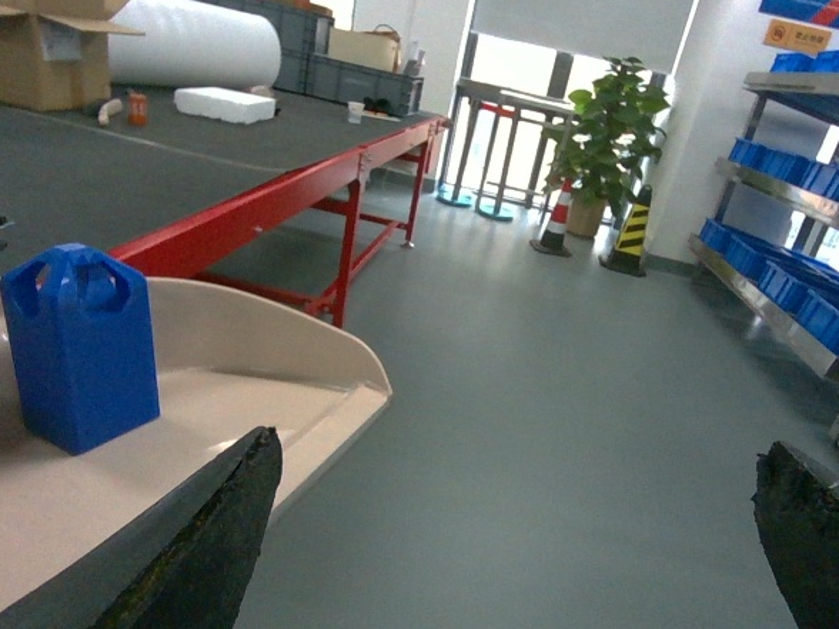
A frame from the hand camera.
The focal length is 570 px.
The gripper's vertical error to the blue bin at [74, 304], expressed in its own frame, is 6.2cm down.
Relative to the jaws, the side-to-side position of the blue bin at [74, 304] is 18.9cm left.
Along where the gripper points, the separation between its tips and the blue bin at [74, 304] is 14.4cm.
